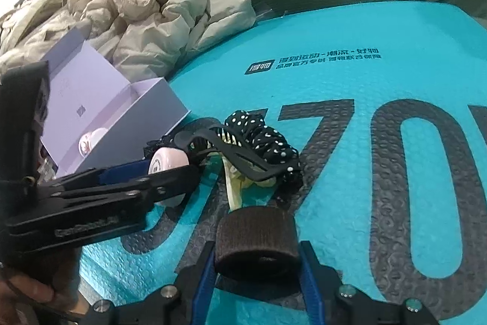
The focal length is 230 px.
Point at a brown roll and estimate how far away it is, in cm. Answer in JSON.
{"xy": [257, 242], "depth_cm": 9.8}
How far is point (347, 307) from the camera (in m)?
0.067
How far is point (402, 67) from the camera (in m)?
0.190
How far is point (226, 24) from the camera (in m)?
0.445
